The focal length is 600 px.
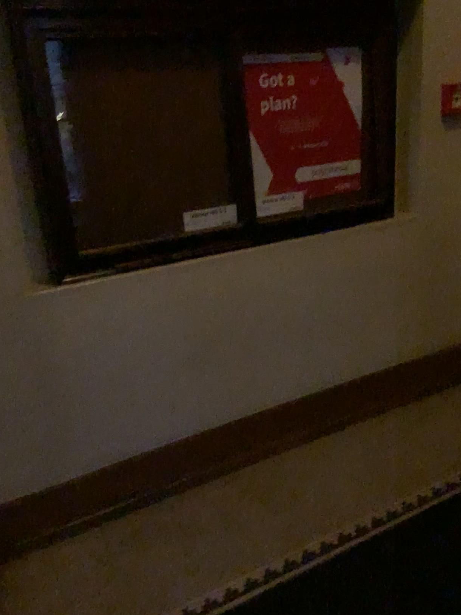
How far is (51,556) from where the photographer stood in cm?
225

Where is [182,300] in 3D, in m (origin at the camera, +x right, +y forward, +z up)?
(-0.19, 2.39, 0.03)

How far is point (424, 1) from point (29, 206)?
1899mm

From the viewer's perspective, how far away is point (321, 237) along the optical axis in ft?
8.69

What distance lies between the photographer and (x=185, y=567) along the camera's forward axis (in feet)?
7.06

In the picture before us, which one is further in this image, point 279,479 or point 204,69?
point 279,479

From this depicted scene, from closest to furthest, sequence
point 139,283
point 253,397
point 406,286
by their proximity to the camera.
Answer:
point 139,283 < point 253,397 < point 406,286

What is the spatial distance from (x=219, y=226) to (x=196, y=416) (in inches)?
31.6

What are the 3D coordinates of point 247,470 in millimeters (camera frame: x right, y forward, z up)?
(76, 2677, -717)

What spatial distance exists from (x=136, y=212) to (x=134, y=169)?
16cm

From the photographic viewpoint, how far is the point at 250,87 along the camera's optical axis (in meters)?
2.40

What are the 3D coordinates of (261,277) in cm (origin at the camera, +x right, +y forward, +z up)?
(13, 255, 13)

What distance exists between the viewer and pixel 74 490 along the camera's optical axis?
7.72 feet

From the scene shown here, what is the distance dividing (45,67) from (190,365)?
124cm

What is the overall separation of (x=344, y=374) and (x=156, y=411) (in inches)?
38.2

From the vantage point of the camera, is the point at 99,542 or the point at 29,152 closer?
the point at 29,152

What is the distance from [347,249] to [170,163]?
91cm

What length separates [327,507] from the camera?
2402 mm

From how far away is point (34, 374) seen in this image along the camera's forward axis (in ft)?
7.11

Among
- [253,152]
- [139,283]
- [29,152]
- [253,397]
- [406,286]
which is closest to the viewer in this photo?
[29,152]

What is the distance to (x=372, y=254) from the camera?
2.83 metres

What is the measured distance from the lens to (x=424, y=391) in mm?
3187
